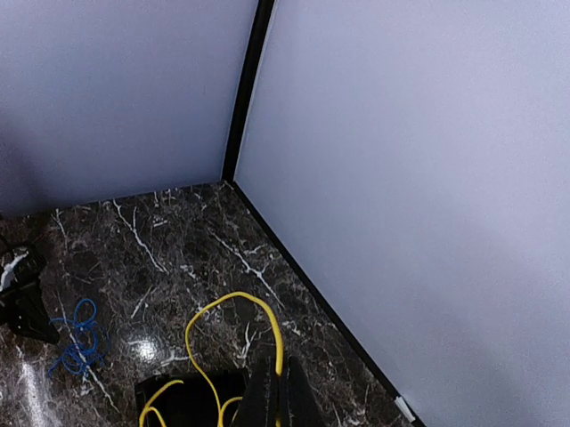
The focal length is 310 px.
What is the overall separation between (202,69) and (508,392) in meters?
0.94

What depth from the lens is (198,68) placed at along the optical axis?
69.8 centimetres

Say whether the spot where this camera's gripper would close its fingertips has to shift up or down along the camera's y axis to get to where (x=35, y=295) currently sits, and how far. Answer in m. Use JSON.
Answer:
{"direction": "down", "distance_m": 0.068}

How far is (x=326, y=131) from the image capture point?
0.60 metres

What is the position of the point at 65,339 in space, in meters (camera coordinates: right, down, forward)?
(-0.383, 0.227, 0.430)

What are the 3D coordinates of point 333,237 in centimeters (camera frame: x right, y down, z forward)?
(11.9, 4.8, 63.3)

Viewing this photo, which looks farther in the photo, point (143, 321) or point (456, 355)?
point (143, 321)

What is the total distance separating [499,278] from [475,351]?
0.14 m

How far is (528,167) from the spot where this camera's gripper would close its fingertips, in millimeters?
400

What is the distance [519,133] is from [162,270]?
681 millimetres

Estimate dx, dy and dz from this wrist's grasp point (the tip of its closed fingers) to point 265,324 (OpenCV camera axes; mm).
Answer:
(-22, 169, 491)

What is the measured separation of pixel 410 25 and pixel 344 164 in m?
0.29

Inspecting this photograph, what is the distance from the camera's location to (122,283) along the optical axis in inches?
22.14

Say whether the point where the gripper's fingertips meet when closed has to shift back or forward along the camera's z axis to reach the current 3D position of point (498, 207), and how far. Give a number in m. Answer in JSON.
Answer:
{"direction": "forward", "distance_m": 0.250}

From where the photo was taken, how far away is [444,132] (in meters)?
0.39

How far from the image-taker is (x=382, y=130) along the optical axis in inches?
19.11

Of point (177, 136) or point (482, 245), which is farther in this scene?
point (177, 136)

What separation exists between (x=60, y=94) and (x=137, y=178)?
1.096 ft

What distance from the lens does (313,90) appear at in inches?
23.81

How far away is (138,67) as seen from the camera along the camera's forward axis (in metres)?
0.61

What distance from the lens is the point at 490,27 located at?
0.29 meters

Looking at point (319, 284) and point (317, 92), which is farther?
point (319, 284)

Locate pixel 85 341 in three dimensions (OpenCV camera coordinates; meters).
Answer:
(-0.344, 0.229, 0.444)

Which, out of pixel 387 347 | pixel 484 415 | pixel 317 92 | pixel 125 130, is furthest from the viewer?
pixel 125 130

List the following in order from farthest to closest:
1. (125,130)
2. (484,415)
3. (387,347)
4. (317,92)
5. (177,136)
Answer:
(177,136), (125,130), (317,92), (387,347), (484,415)

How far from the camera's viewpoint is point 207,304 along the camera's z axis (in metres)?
0.58

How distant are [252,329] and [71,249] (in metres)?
0.44
